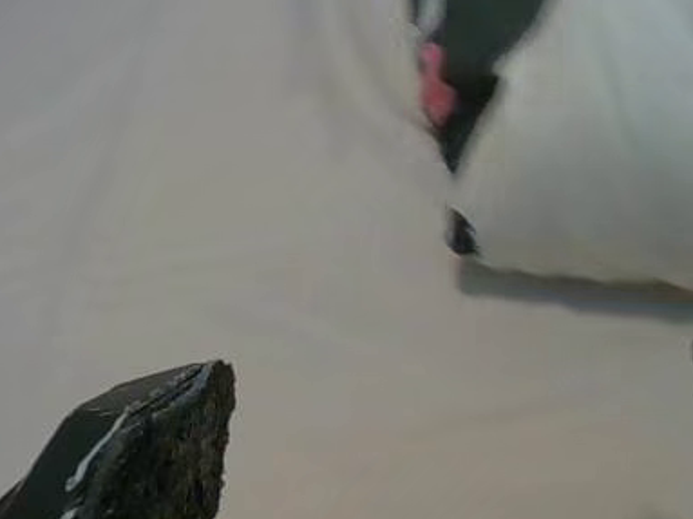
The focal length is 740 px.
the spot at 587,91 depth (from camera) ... 19.6 cm
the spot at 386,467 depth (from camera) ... 21.4 cm
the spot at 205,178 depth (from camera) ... 35.0 cm
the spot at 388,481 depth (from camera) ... 21.1 cm
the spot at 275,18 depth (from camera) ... 44.2 cm
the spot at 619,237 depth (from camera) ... 20.4 cm
